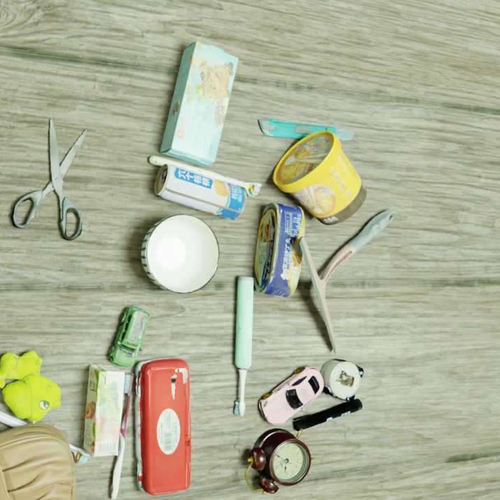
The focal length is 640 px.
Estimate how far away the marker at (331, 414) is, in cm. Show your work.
Edges: (292, 426), (361, 402)
Real size across the line of sight ≈ 12.4 cm
Size in pixels = √((361 - 292)² + (426 - 402)²) = 73 px
Distance from the camera = focal length × real size / size in pixels = 640 × 12.4 / 73 = 108.7 cm
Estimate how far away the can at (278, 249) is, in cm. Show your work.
Edges: (284, 204), (273, 295)
Real size across the line of sight ≈ 14.6 cm
Size in pixels = √((284 - 273)² + (295 - 204)²) = 92 px
Distance from the camera = focal length × real size / size in pixels = 640 × 14.6 / 92 = 101.6 cm
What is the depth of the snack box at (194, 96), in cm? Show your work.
Edges: (213, 46), (186, 161)
Real size across the line of sight ≈ 18.1 cm
Size in pixels = √((213 - 186)² + (161 - 46)²) = 118 px
Distance from the camera = focal length × real size / size in pixels = 640 × 18.1 / 118 = 98.2 cm
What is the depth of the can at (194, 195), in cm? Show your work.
Edges: (155, 177), (244, 206)
Real size across the line of sight ≈ 14.3 cm
Size in pixels = √((244 - 155)² + (206 - 177)²) = 94 px
Distance from the camera = focal length × real size / size in pixels = 640 × 14.3 / 94 = 97.4 cm
